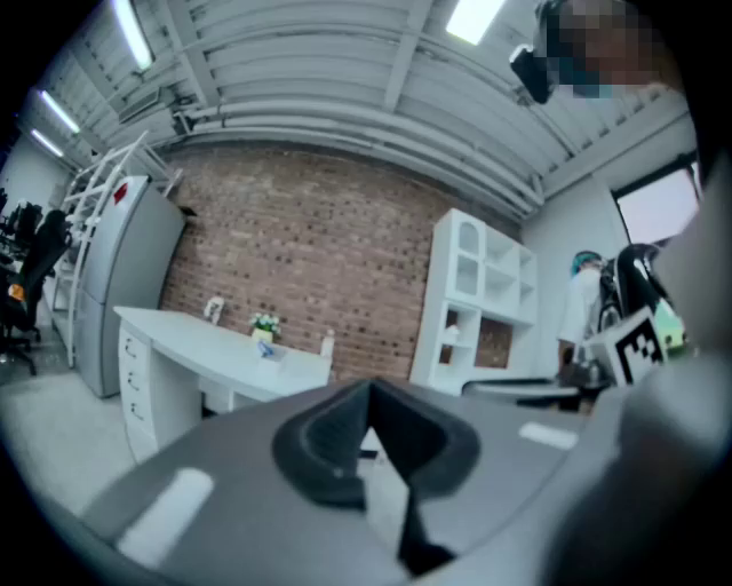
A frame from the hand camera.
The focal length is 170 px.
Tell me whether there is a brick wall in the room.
Yes, there is a brick wall in the background.
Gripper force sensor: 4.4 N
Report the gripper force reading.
4.4 N
Give me the depth of the point at (260,291). I need it in centimeters.
108.0 cm
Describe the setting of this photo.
It is an indoor room with a high ceiling, white furniture and office-style chairs.
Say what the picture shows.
A wide-angle view past a gripper shows a room with a white desk, a white shelf unit, a tall grey fridge-like cabinet and people on the right.
From the camera, how far is the box at pixel (277,354)? I need it in centimeters.
65.5 cm
